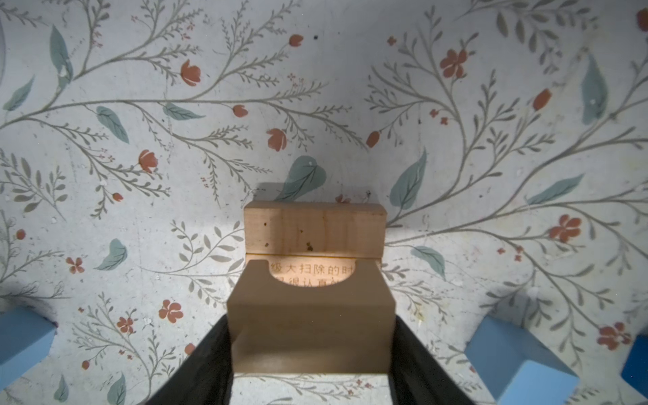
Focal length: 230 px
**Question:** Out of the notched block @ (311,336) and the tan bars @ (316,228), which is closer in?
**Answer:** the notched block

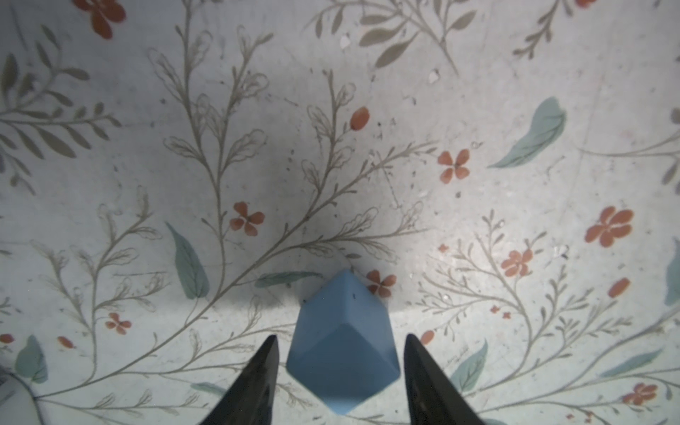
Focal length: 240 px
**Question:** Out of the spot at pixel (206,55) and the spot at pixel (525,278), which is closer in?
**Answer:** the spot at pixel (206,55)

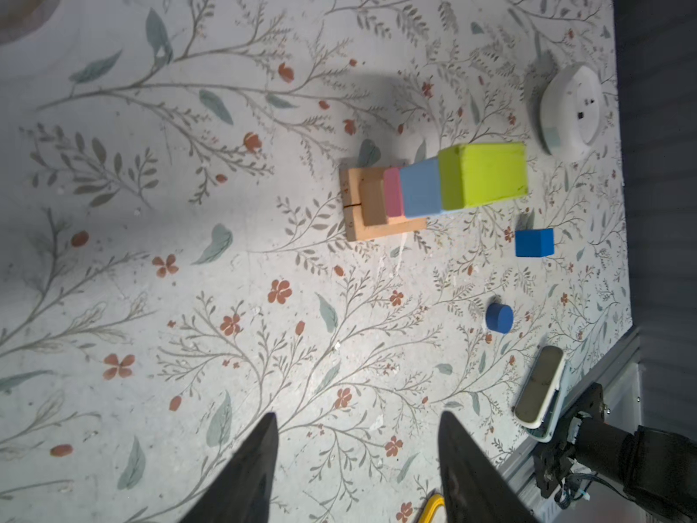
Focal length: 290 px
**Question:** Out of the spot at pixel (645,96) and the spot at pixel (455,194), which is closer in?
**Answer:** the spot at pixel (455,194)

